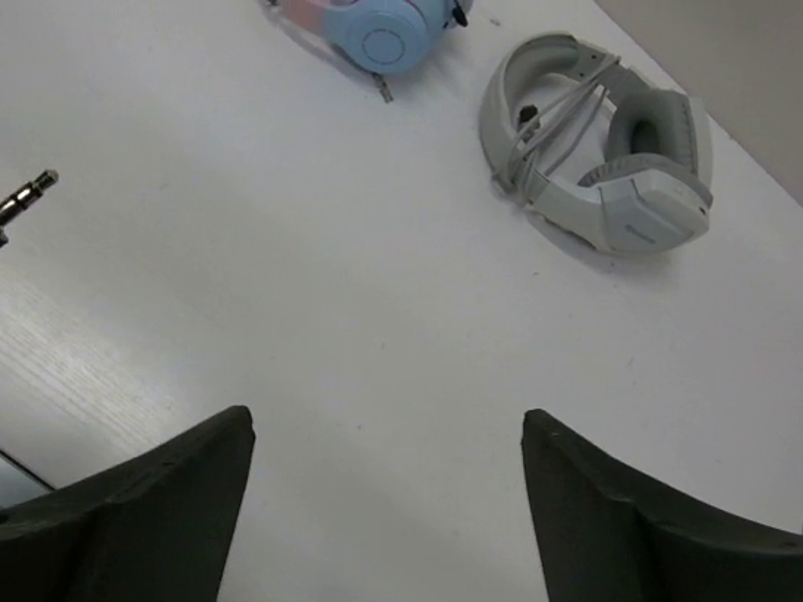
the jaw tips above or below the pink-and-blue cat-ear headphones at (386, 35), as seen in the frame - below
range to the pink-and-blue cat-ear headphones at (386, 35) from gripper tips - 382 millimetres
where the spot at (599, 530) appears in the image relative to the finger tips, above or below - below
